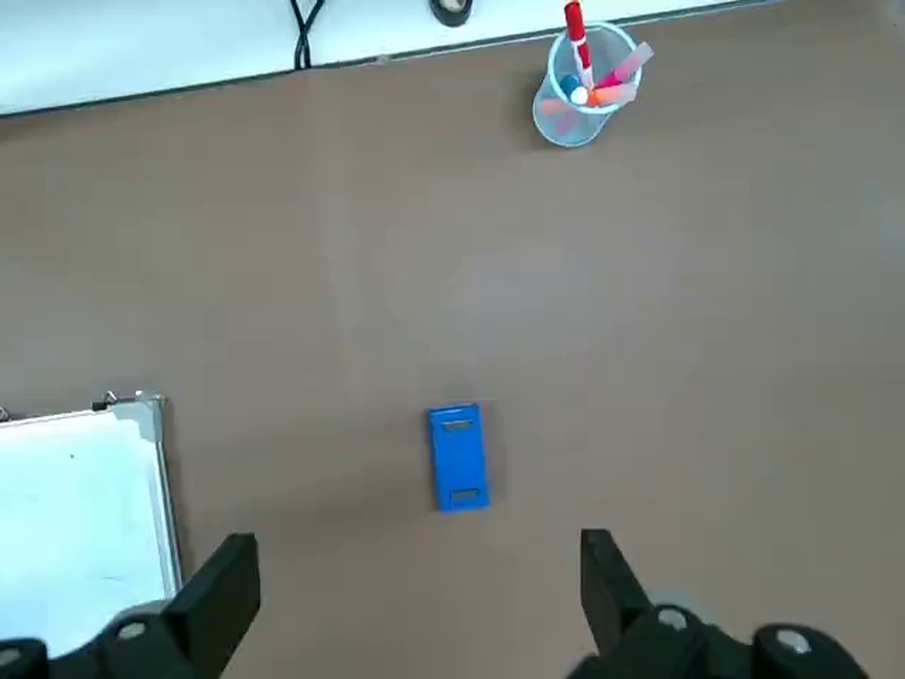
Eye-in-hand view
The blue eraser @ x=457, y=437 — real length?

I'd put the blue eraser @ x=457, y=437 at 4.4 in.

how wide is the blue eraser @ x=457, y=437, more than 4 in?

No

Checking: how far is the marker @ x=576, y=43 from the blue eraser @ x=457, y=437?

~15.8 in

